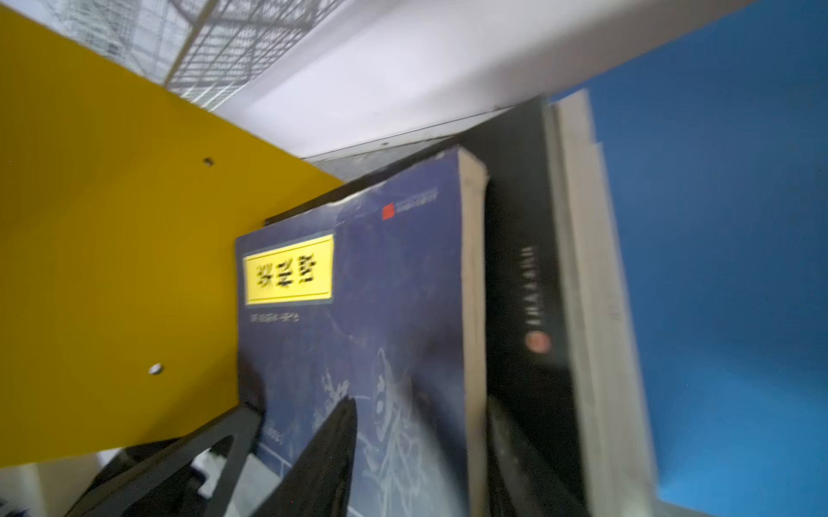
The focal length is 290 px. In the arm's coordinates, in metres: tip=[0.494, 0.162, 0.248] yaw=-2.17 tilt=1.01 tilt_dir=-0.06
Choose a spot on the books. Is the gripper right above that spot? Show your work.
Books: pixel (358, 291)
Spot straight below the gripper: (415, 415)
Error right in the image ≈ -0.025 m
Error up in the image ≈ 0.041 m
Image right, in the arm's axes = (cos(yaw), sin(yaw)) = (cos(-2.17), sin(-2.17)) = (-0.564, -0.826)
Image up, in the arm's axes = (-sin(yaw), cos(yaw)) = (0.826, -0.564)
Move = error right × image right + error up × image up = -0.025 × (-0.564, -0.826) + 0.041 × (0.826, -0.564) = (0.048, -0.002) m
Goal = tip + move = (0.494, 0.162) + (0.048, -0.002) = (0.542, 0.160) m
Distance to move = √(0.048² + (-0.002)²) = 0.048 m
Lined up (within 0.02 m)? 0.048 ≥ 0.02, so no
